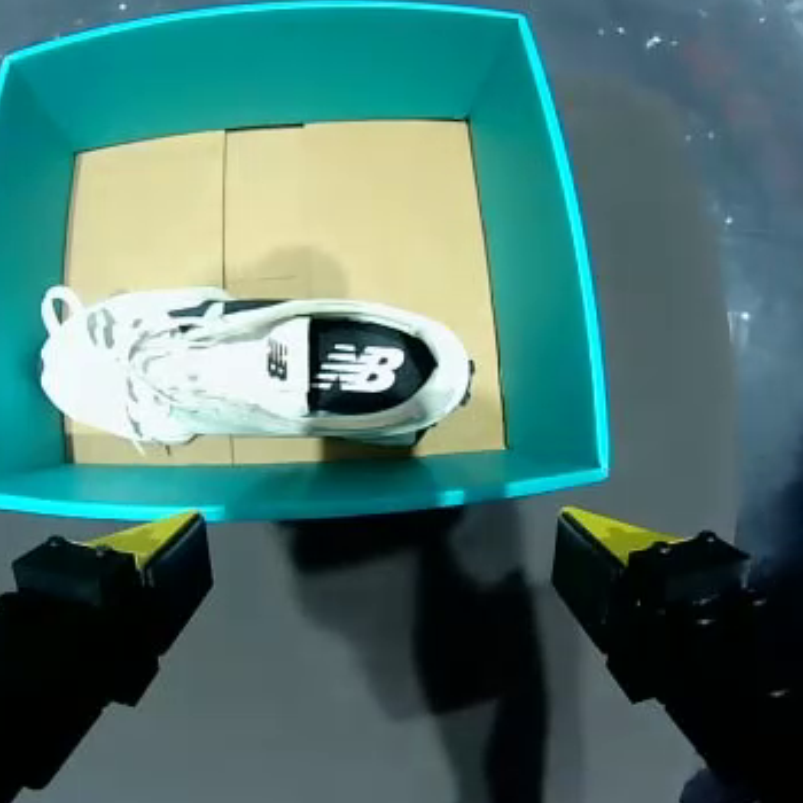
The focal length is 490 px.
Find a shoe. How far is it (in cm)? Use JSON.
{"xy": [196, 361], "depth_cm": 25.8}
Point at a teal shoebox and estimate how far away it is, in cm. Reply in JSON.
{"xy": [317, 58], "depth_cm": 29.9}
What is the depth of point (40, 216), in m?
0.301
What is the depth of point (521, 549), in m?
0.366
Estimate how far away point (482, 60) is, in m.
0.312
